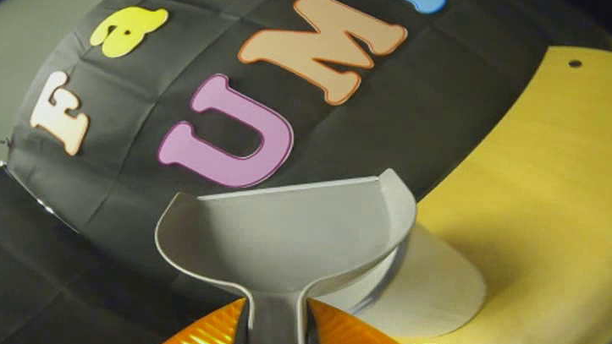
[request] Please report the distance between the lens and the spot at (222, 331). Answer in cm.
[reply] 8.3 cm
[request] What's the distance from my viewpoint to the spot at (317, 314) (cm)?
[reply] 10.1 cm
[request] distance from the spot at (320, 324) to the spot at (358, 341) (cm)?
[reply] 1.9 cm
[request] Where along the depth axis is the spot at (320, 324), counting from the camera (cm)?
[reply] 9.3 cm
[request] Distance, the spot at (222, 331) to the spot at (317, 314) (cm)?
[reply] 4.1 cm
